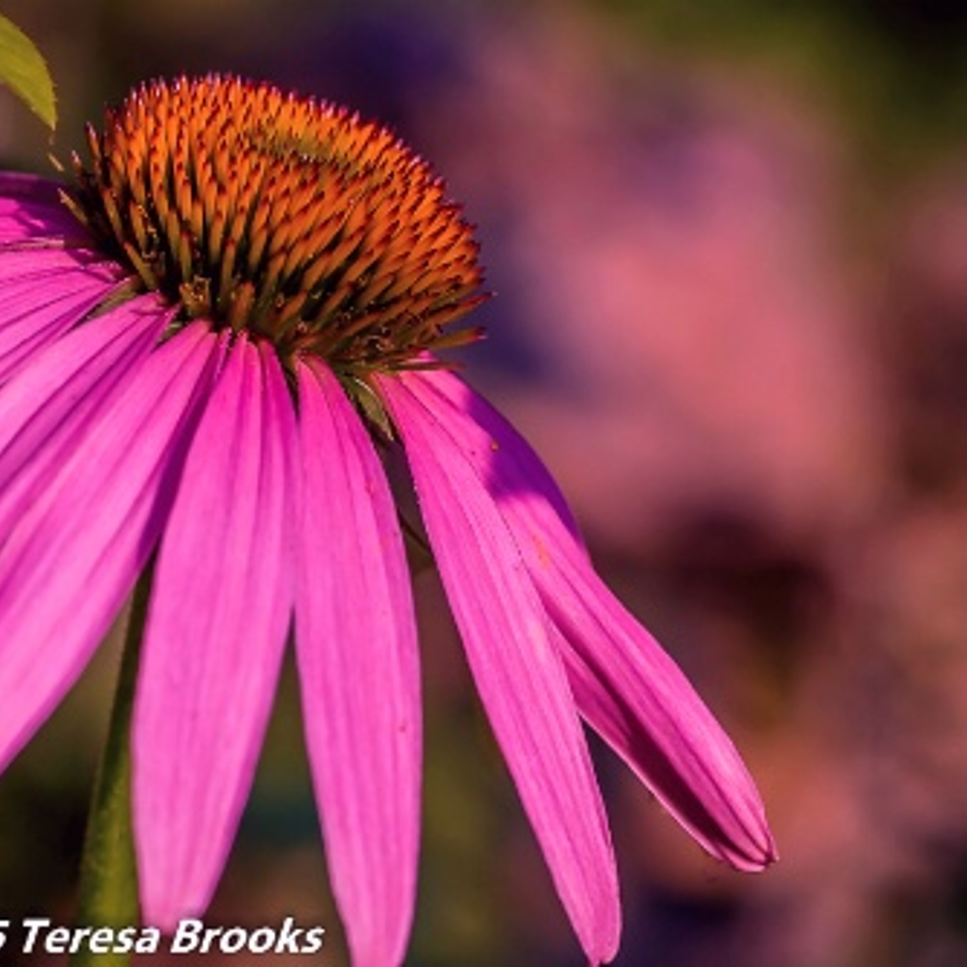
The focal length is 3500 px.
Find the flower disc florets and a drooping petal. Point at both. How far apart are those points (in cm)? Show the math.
Flower disc florets: pixel (282, 221), depth ≈ 28.0 cm
Drooping petal: pixel (215, 638), depth ≈ 22.5 cm
Difference across the image ≈ 3.1 cm
Depth difference = 28.0 − 22.5 = 5.5 cm
Total distance = √(difference across the image² + depth difference²) = √(3.1² + 5.5²) = 6.3 cm
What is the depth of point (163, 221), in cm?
27.4
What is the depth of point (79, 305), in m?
0.259
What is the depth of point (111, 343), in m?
0.253
